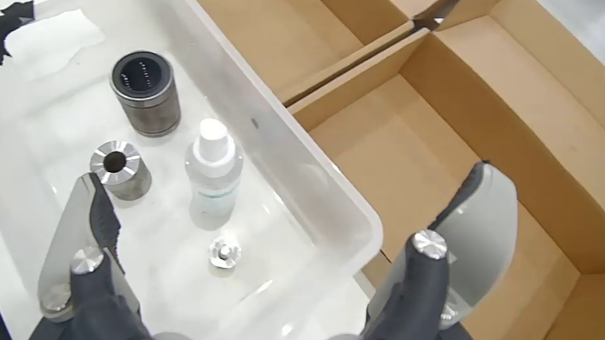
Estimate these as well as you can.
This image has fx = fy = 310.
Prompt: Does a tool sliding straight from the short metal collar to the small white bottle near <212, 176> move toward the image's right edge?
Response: yes

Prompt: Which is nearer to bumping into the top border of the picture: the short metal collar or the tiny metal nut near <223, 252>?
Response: the short metal collar

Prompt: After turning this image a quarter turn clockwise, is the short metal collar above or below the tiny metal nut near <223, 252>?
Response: above

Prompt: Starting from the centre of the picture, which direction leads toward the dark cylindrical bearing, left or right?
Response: left

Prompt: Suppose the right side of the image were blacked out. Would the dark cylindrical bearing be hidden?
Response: no

